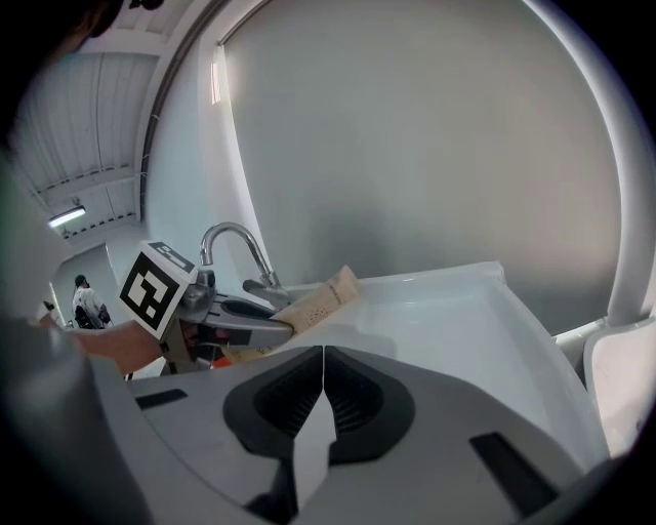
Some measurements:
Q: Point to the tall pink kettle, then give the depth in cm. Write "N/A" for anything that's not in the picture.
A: N/A
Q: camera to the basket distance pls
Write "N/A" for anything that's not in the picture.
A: N/A
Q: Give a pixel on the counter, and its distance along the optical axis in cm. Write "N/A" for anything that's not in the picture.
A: 461,308, 22.0 cm
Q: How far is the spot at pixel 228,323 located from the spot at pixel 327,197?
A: 43.6 cm
